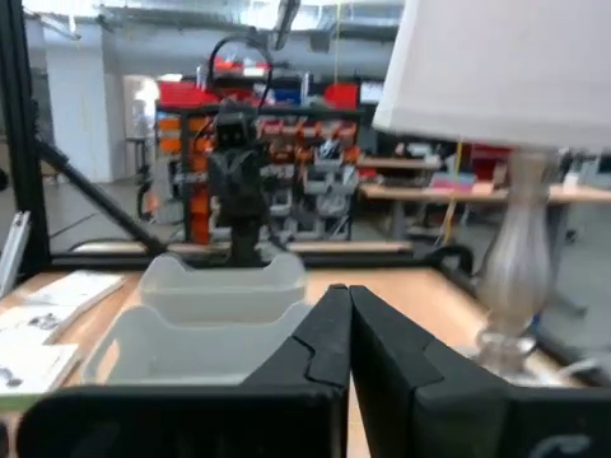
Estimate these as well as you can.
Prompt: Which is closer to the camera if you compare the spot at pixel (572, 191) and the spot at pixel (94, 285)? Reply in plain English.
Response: Measured from the camera, the closer of the spot at pixel (572, 191) and the spot at pixel (94, 285) is the spot at pixel (94, 285).

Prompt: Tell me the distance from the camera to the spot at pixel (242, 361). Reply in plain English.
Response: From the lens, the spot at pixel (242, 361) is about 16.9 inches away.

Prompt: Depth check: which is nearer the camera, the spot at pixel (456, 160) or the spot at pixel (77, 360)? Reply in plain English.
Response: For the spot at pixel (456, 160) versus the spot at pixel (77, 360), closer to the camera is the spot at pixel (77, 360).

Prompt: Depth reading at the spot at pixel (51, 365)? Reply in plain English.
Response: The distance from the camera to the spot at pixel (51, 365) is 16.5 inches.

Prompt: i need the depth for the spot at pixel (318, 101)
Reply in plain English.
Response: The depth of the spot at pixel (318, 101) is 94.7 inches.

